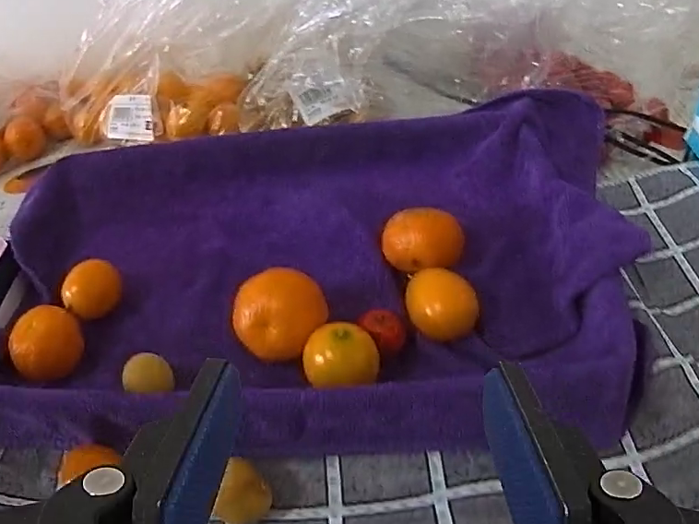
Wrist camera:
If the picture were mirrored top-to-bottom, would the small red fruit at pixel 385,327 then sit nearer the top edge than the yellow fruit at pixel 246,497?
no
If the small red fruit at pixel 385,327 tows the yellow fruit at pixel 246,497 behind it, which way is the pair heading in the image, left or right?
right
